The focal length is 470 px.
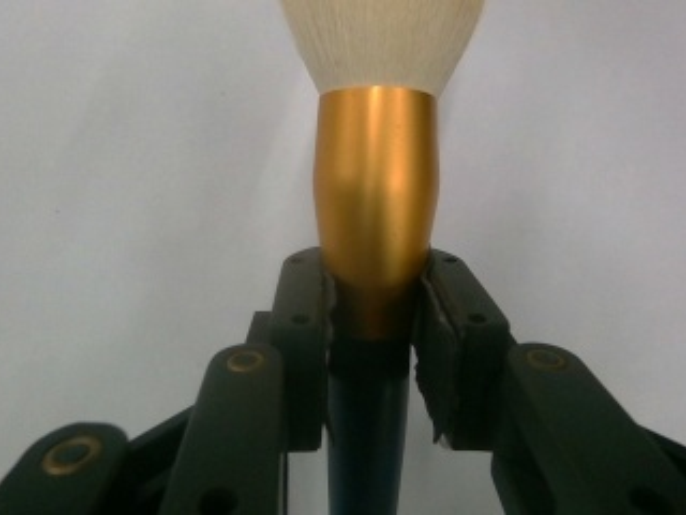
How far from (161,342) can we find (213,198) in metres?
0.05

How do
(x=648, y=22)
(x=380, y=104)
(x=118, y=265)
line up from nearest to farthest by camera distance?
(x=380, y=104)
(x=118, y=265)
(x=648, y=22)

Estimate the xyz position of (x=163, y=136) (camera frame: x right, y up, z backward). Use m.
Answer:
(-0.056, 0.038, -0.144)

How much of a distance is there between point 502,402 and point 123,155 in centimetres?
12.9

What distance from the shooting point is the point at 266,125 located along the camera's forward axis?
150mm

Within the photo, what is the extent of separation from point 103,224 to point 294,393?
0.10 m

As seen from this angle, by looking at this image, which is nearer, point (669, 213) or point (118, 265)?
point (118, 265)

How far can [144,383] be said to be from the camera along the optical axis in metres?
0.13

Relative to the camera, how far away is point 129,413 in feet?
0.42

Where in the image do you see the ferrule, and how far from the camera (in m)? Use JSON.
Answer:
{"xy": [371, 194], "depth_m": 0.078}

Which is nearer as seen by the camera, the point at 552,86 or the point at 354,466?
the point at 354,466

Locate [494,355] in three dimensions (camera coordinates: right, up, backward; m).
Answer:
(0.021, -0.014, -0.066)

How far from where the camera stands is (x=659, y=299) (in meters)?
0.16

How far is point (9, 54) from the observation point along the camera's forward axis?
0.14 m

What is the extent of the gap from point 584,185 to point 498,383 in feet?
0.41

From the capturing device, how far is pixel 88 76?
14.4 centimetres

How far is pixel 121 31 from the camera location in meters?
0.15

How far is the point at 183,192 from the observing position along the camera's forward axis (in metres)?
0.14
